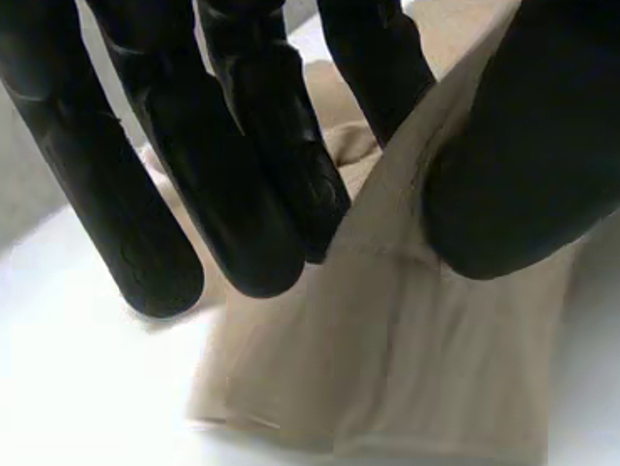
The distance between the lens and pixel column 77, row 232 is 0.657 m.
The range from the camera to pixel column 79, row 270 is 0.598 m.
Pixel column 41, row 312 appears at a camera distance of 0.580 m.
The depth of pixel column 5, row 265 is 0.679 m.
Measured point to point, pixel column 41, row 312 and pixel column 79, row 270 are 0.049 m apart.
